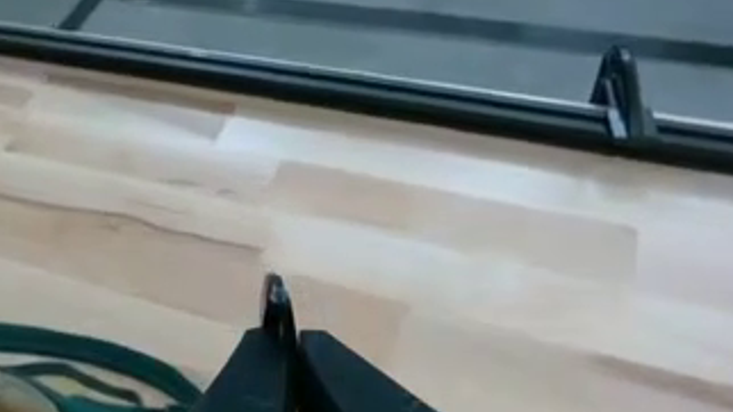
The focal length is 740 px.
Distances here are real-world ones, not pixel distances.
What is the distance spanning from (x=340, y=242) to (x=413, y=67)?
1429 millimetres

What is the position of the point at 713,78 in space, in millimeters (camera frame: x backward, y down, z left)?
(-1767, -270, -732)

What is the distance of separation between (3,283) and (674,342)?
40.0 cm

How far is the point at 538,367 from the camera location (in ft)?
1.352

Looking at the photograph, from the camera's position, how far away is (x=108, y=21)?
2038 millimetres

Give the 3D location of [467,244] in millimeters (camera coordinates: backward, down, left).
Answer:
(-464, 24, -58)

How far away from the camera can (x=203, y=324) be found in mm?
435

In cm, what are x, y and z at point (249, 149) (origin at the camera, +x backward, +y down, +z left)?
(-52.1, -4.0, 8.4)

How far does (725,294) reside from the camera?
436 millimetres

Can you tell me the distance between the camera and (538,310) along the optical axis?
0.434 meters

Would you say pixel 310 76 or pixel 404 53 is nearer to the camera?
pixel 310 76

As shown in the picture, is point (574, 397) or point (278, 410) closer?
point (278, 410)

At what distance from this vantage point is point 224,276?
1.494ft

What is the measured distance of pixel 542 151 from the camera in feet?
1.662

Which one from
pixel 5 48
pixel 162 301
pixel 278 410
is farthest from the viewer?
pixel 5 48

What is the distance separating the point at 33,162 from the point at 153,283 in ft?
0.517

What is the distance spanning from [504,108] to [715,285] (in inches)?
6.41

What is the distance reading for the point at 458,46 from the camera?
6.186 feet

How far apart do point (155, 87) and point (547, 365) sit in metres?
0.349

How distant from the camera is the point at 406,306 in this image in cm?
43.9

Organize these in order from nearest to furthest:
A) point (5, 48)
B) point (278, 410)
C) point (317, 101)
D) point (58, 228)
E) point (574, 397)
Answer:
point (278, 410)
point (574, 397)
point (58, 228)
point (317, 101)
point (5, 48)

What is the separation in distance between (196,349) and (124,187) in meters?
0.144

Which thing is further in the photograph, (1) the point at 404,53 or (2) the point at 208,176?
(1) the point at 404,53
